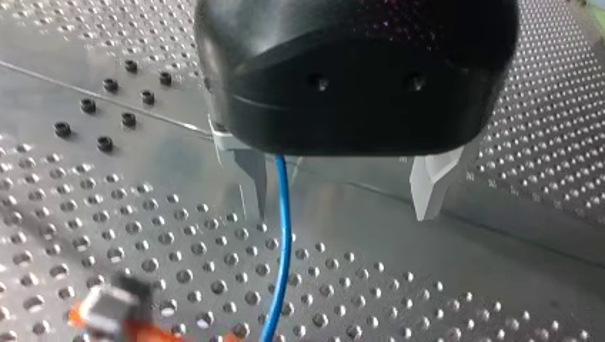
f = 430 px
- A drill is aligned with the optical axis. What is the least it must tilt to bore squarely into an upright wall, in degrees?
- 43°
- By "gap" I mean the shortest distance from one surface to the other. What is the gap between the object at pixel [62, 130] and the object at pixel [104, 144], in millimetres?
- 19 millimeters
